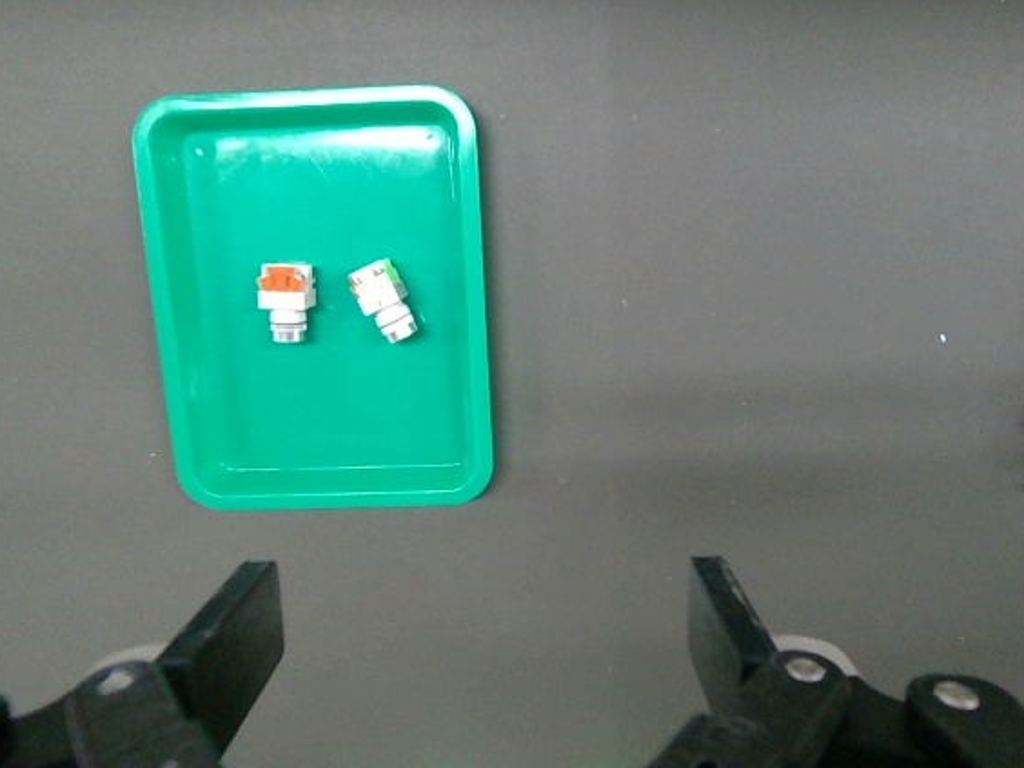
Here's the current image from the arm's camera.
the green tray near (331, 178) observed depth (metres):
0.56
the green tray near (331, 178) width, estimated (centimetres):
26
